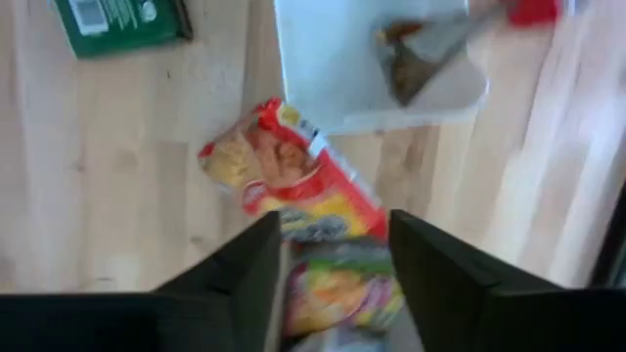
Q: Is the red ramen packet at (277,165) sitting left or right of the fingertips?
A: left
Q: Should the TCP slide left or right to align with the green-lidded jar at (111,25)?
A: left
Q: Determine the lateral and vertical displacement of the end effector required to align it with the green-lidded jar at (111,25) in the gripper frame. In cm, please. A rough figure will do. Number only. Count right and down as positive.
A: [-15, -8]
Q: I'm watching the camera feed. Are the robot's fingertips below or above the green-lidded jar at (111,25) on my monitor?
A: below
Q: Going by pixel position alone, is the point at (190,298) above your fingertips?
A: no
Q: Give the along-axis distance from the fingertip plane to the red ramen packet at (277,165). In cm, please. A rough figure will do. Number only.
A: 9
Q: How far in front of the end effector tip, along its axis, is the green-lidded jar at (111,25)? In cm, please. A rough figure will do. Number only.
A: 15
